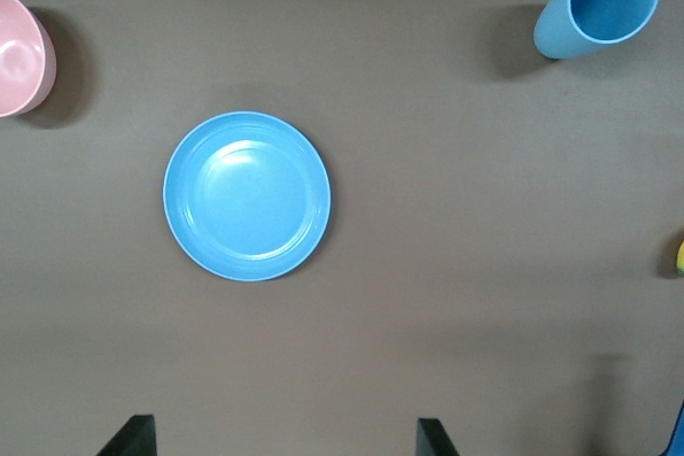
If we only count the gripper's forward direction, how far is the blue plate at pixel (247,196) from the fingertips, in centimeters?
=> 39.0 cm
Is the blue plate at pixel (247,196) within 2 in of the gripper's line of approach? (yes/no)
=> no
